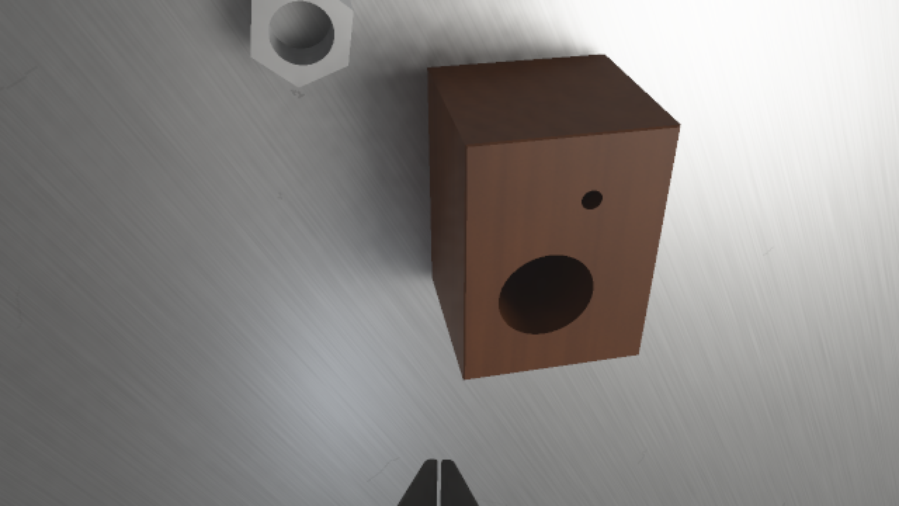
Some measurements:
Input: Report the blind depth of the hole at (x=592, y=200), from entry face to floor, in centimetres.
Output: 0.6
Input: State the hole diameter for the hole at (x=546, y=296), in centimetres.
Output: 2.8
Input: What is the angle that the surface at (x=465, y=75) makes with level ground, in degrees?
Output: 90
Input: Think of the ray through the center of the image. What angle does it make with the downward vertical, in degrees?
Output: 36
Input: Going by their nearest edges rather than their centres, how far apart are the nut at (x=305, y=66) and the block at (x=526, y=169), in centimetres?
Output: 2.5
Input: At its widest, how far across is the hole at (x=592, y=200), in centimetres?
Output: 0.6
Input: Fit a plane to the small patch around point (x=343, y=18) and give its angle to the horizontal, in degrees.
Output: 0
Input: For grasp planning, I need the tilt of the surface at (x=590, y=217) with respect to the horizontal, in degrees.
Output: 1
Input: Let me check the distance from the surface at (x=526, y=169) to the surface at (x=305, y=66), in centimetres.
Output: 6.6
